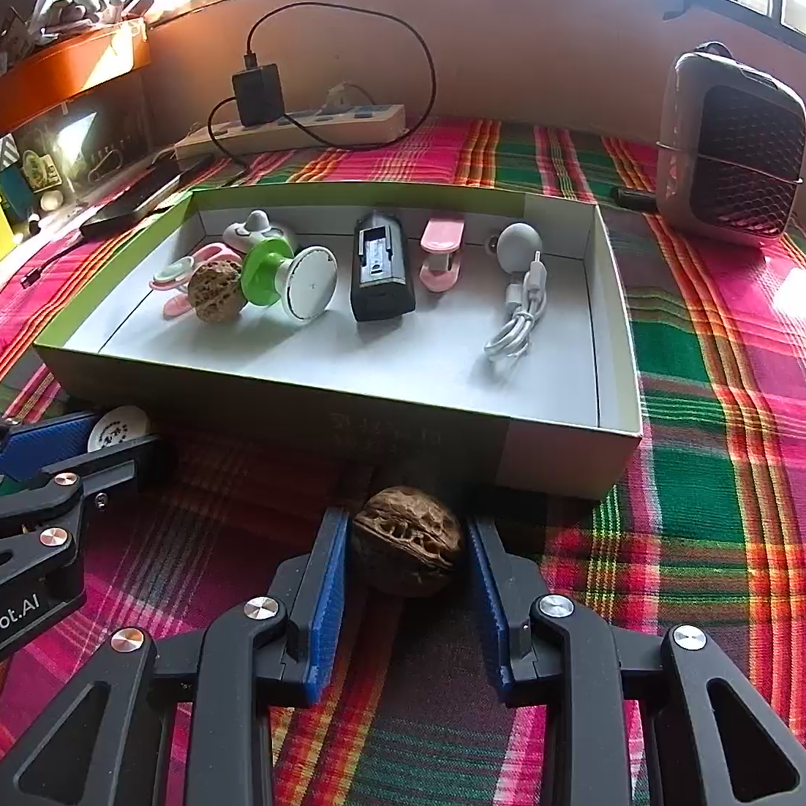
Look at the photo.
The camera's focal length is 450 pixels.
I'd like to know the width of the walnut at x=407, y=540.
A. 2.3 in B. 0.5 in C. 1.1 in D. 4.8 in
C.

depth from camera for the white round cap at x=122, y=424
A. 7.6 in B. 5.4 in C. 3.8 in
B.

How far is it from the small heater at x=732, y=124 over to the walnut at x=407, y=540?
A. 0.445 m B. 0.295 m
B.

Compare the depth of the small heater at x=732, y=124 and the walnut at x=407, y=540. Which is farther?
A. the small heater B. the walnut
A.

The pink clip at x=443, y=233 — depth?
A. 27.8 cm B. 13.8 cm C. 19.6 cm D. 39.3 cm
C.

